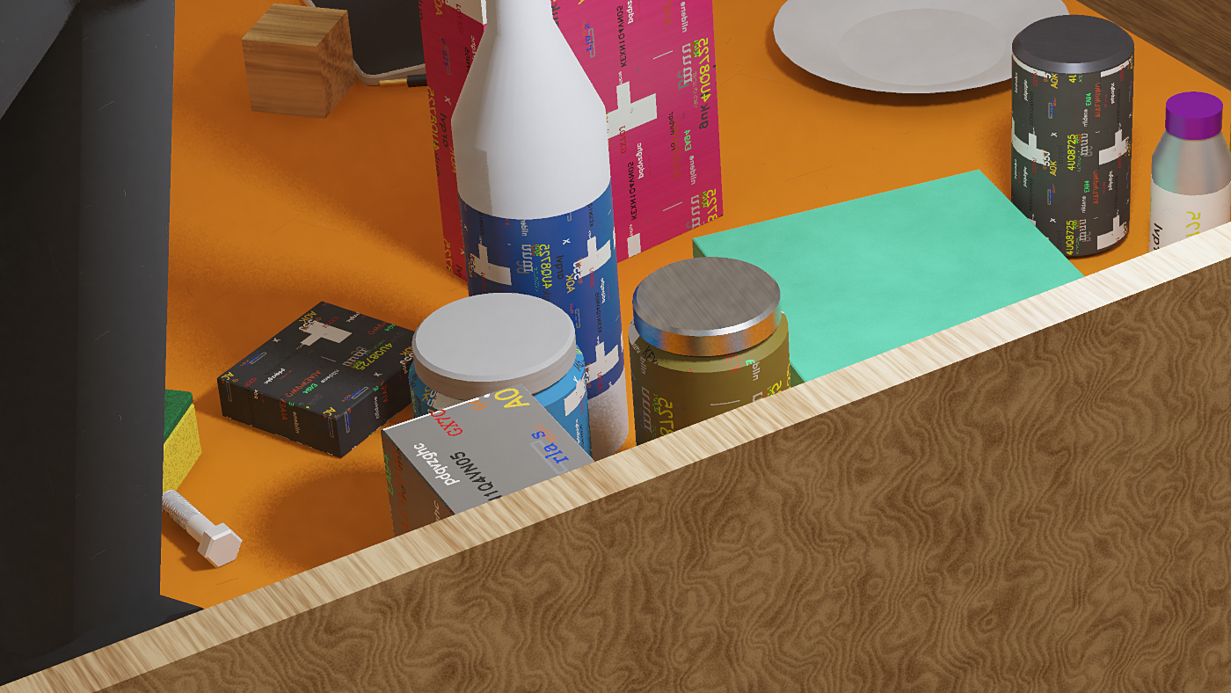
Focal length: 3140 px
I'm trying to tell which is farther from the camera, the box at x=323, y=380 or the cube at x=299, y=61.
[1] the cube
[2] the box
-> 1
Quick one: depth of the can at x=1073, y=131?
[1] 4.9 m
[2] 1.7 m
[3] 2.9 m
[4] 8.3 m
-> 2
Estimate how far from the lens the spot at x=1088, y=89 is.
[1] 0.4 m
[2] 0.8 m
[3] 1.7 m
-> 3
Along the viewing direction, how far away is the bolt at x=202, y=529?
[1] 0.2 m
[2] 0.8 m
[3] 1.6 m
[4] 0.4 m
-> 3
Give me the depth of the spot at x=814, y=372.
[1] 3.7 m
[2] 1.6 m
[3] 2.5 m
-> 2
